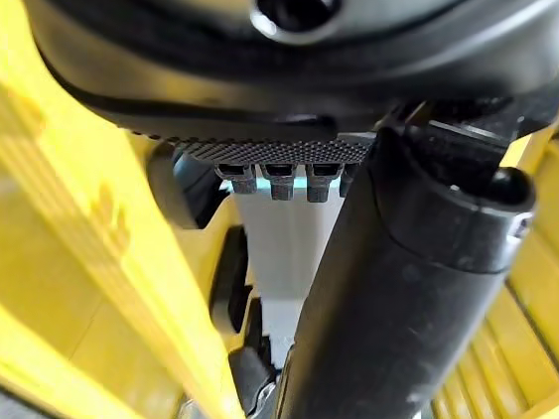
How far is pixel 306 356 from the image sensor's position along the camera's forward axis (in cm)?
8.4

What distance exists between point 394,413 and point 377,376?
0.014m

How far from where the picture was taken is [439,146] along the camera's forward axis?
50 mm

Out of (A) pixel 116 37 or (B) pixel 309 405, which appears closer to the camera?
(A) pixel 116 37

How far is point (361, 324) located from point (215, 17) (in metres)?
0.063

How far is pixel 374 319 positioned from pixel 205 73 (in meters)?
0.057

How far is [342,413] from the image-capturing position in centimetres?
8.0

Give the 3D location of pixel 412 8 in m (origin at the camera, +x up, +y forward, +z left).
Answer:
(0.027, 0.040, -0.018)

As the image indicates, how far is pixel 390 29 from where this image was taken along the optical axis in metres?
0.042

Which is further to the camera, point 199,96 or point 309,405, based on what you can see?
point 309,405

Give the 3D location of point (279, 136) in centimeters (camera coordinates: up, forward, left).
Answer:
(1.5, 6.2, 0.0)

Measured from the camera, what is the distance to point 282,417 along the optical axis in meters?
0.103

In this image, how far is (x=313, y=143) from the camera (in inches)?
2.80

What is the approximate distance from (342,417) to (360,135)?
76mm

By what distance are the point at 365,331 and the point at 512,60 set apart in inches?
2.24

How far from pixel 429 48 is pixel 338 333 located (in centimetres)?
6.1

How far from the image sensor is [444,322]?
0.058 m

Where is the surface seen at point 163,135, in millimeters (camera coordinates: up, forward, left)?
(16, 70, 25)

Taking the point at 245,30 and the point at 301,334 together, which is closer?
the point at 245,30

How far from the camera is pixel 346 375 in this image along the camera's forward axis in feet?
0.244

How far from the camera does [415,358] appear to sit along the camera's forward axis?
0.064m
